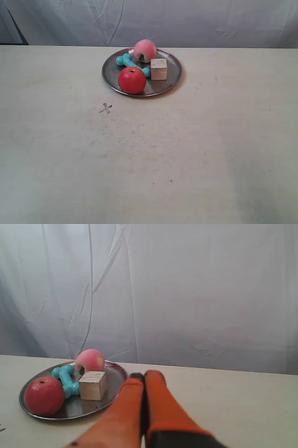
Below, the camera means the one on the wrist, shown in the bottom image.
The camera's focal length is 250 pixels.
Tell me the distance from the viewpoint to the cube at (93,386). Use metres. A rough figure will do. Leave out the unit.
0.59
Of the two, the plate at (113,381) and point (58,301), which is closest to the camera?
plate at (113,381)
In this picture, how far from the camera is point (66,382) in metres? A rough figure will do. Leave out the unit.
0.64
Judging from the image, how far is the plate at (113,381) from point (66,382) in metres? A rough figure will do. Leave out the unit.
0.12
